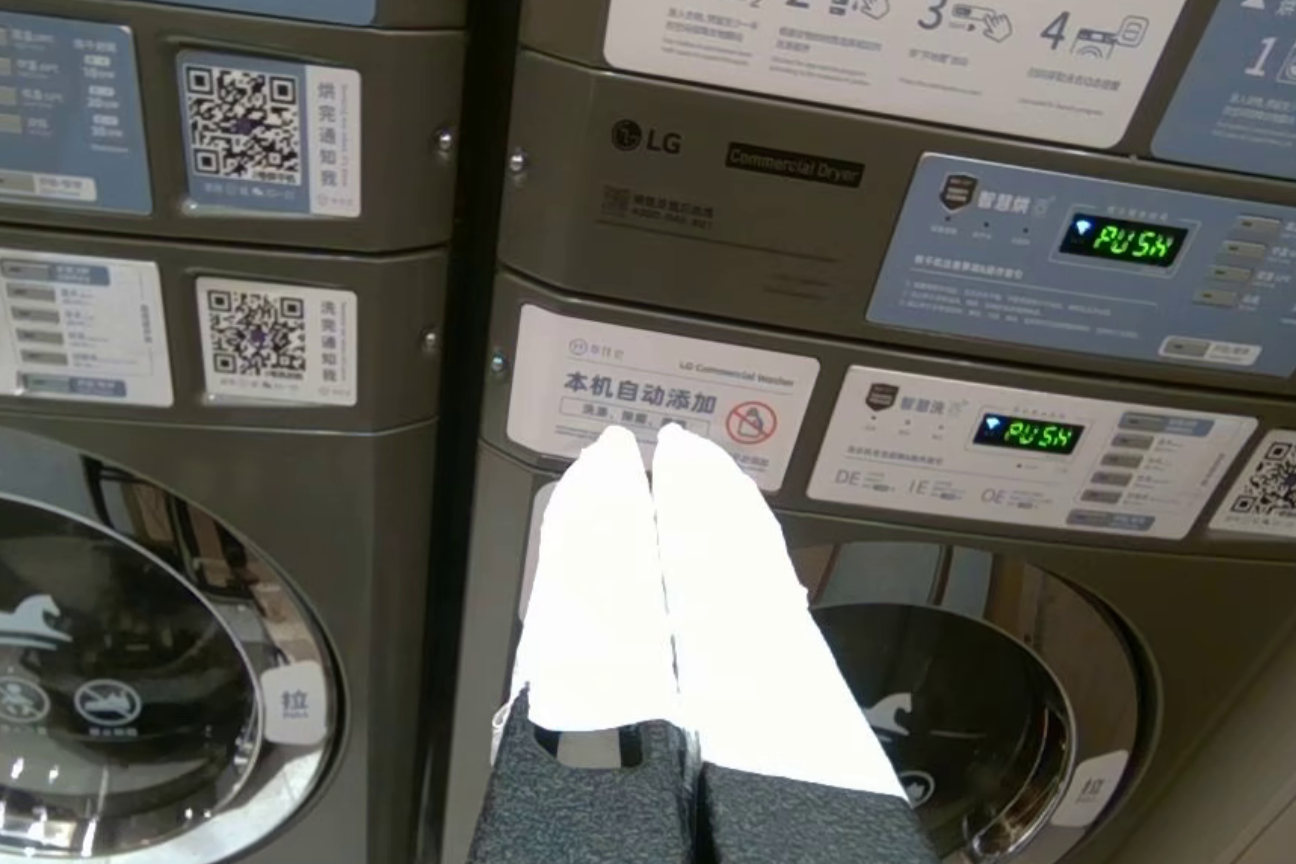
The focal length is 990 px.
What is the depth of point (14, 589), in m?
0.77
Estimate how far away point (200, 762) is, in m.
0.89
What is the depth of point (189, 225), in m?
0.59
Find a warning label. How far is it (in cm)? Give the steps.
Location: (606, 373)
Edges: (514, 375), (797, 429)
Apparent span = √((797 - 514)² + (429 - 375)²) = 288 px
True span ≈ 18.8 cm
Depth = focal length × true span / apparent span = 990 × 18.8 / 288 = 64.6 cm
